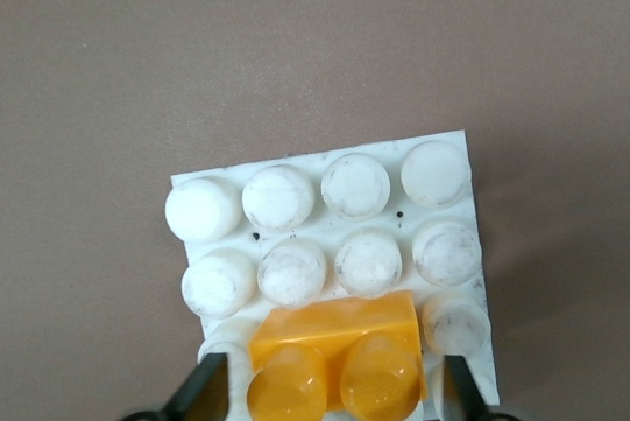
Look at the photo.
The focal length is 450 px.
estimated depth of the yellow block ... 6.3 inches
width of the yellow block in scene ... 1.6 inches
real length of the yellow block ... 2.3 inches
